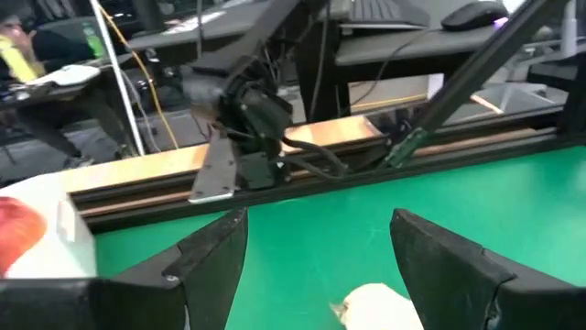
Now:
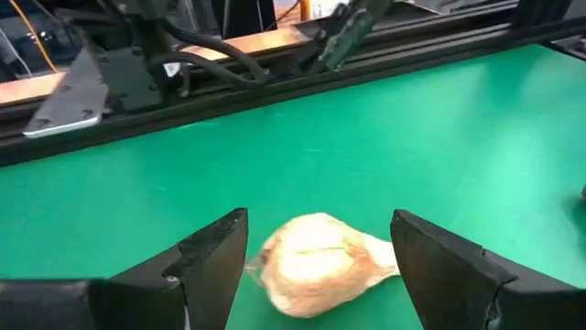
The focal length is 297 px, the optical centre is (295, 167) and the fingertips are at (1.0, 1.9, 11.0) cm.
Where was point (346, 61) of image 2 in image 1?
[409, 158]
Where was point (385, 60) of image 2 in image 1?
[443, 158]
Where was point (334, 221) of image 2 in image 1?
[391, 290]
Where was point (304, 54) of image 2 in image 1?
[374, 156]
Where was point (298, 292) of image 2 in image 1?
out of view
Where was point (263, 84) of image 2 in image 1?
[343, 179]
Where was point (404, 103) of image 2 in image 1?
[460, 191]
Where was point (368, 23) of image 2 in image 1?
[424, 136]
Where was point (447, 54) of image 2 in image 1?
[499, 152]
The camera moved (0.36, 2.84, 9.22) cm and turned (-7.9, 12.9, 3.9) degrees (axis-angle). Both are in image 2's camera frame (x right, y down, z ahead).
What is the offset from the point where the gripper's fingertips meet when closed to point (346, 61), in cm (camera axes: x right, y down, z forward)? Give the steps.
Match in image 1: (409, 158)
Lens distortion: small
Without the rotation = (409, 158) rotated by (7.9, -12.9, -3.9) degrees = (336, 113)
Shift in y = 113 - 61 = 52 px
Pixels from centre = 113 - 167 = -54 px
Depth = (focal length * move down - pixels from centre * move ahead) / shift = (297 * 2.84 - (-54) * 9.22) / 52 = (843.48 - (-497.88)) / 52 = 1341.36 / 52 = 25.8 cm
Right of the camera = (x - centre x) * depth / focal length = (346 - 295) * 25.8 / 297 = 4.4 cm
Down from the camera = (y - centre y) * depth / focal length = (61 - 167) * 25.8 / 297 = -9.2 cm
Offset = (right, down, depth) - fingertips = (4.4, -9.2, 25.8) - (1.0, 1.9, 11.0) = (3.4, -11.1, 14.8) cm
Between the fingers? no
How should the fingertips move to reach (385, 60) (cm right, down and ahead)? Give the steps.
Match in image 1: (443, 158)
Lens distortion: small
Without the rotation = (443, 158) rotated by (7.9, -12.9, -3.9) degrees = (366, 112)
Shift in y = 112 - 60 = 52 px
Pixels from centre = 112 - 167 = -55 px
Depth = (focal length * move down - pixels from centre * move ahead) / shift = (297 * 2.84 - (-55) * 9.22) / 52 = (843.48 - (-507.1)) / 52 = 1350.58 / 52 = 26.0 cm
Right of the camera = (x - centre x) * depth / focal length = (385 - 295) * 26.0 / 297 = 7.9 cm
Down from the camera = (y - centre y) * depth / focal length = (60 - 167) * 26.0 / 297 = -9.4 cm
Offset = (right, down, depth) - fingertips = (7.9, -9.4, 26.0) - (1.0, 1.9, 11.0) = (6.9, -11.3, 15.0) cm
Between the fingers? no
